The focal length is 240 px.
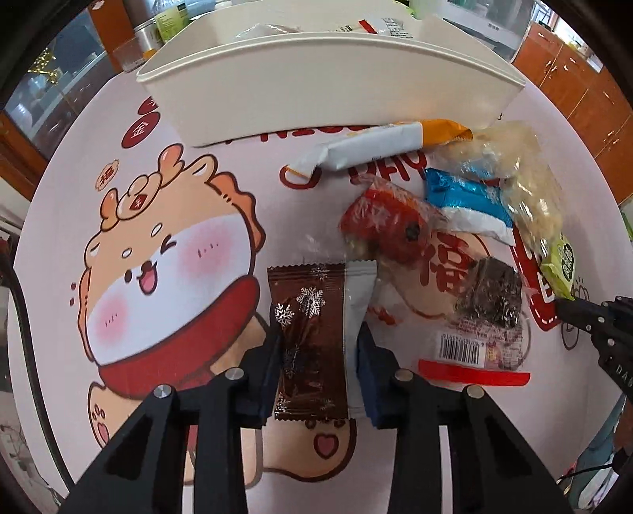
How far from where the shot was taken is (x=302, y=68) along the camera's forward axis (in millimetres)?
115

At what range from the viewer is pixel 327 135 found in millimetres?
172

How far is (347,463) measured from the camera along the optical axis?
103mm

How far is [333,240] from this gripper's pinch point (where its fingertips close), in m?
0.054

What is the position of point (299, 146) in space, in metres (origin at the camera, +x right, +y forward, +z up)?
(-0.012, 0.169, 0.093)

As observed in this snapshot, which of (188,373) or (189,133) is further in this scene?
(189,133)

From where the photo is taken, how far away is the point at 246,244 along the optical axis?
144 mm

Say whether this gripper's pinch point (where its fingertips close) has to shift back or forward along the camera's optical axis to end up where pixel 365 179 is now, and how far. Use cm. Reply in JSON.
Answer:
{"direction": "forward", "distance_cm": 2.7}

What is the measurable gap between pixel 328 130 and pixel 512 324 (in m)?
0.194

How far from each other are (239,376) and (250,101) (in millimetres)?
167

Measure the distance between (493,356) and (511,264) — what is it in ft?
0.236

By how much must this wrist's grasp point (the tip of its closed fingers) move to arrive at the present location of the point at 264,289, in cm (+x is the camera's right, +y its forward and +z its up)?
(-2.8, 0.5, 2.3)

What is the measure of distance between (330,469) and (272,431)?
0.133 ft

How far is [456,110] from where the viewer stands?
0.149 m

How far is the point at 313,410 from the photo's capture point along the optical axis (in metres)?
0.099

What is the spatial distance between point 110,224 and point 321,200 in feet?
0.595

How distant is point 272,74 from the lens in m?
0.117

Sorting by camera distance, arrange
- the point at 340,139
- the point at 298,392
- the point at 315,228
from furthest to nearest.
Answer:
1. the point at 315,228
2. the point at 340,139
3. the point at 298,392

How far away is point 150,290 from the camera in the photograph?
13.5 centimetres

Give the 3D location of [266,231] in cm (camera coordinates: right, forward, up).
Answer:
(-3.0, 14.6, 2.2)

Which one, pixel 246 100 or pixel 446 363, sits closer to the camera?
pixel 446 363

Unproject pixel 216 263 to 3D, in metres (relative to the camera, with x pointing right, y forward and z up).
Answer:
(-0.060, 0.140, 0.003)

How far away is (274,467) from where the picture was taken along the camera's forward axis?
10.2cm

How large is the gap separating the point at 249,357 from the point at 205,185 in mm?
131

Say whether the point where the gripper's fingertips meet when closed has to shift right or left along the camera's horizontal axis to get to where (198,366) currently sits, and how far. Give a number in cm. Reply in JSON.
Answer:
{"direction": "left", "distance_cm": 6.7}

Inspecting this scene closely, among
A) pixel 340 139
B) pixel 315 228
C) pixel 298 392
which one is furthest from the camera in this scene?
pixel 315 228
